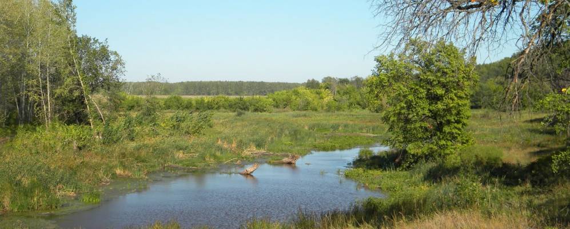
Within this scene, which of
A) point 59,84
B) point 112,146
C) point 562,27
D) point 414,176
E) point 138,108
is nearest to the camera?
point 562,27

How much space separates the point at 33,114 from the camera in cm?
3703

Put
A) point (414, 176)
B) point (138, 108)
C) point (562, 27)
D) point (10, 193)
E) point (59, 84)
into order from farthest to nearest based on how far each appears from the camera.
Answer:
point (138, 108) > point (59, 84) > point (414, 176) > point (10, 193) > point (562, 27)

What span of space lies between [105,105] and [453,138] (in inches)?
922

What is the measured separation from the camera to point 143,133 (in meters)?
28.7

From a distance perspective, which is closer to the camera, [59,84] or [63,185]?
[63,185]

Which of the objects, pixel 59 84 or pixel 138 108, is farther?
pixel 138 108

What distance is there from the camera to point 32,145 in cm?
2070

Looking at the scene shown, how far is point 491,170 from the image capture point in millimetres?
17219

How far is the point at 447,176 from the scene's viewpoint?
17.6 meters

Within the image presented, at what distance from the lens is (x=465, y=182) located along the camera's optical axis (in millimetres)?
12102

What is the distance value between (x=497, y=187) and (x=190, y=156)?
17.3m

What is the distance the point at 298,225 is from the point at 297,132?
1233 inches

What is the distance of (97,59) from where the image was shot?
3488 cm

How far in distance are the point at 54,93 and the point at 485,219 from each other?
29.7 metres

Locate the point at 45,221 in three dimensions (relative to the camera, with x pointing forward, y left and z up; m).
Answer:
(13.52, 6.97, -3.12)

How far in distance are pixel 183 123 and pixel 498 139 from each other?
21.3 m

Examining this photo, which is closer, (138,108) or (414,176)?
(414,176)

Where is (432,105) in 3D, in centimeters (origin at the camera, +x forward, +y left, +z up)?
(2067, -656, 42)

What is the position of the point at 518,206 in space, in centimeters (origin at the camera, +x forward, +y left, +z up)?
(977, -491, -194)

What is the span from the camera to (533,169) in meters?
15.6

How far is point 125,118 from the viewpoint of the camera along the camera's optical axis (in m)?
29.8

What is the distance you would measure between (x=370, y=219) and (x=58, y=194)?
11.2 m
